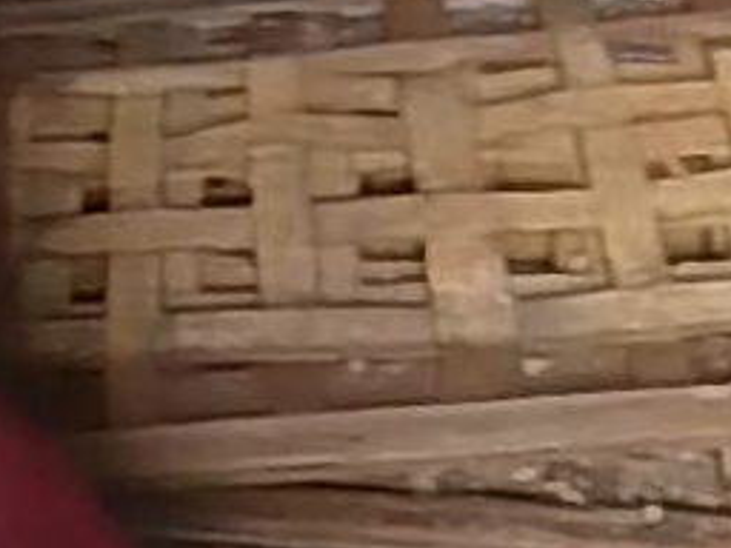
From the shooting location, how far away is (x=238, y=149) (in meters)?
0.917

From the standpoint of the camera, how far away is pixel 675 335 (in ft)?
2.714

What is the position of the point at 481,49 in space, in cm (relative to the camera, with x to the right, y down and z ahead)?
(6.1, -12.1, 97.7)

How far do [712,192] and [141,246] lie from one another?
0.897 ft

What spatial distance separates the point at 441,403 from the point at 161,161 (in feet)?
0.687

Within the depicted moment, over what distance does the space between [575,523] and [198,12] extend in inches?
15.22

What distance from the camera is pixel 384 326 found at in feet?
2.729

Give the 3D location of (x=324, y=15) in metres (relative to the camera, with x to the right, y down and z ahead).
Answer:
(-0.023, -0.146, 1.011)

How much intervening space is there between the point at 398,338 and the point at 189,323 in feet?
0.311

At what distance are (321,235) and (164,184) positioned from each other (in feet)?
0.290

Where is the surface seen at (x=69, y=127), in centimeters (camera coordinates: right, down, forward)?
(-15.6, -7.8, 94.0)

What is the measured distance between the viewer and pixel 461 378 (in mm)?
816

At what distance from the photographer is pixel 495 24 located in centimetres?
101.3

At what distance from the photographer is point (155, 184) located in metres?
0.907

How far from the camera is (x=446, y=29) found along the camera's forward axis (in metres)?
1.010

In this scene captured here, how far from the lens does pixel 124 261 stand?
869 mm

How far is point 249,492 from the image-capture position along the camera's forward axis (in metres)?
0.770

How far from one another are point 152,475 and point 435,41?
32.3cm
